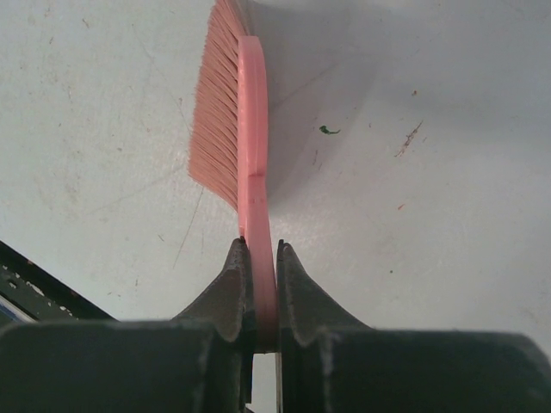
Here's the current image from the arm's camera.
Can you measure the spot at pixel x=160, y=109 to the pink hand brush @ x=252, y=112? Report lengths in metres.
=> 0.131 m
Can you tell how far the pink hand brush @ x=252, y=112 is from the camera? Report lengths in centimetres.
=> 15.3 cm
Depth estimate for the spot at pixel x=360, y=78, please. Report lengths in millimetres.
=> 207 mm
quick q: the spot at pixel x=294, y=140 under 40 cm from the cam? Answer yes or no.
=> Yes
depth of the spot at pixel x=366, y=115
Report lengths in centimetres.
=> 21.2 cm
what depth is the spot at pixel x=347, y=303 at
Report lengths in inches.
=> 10.1 in
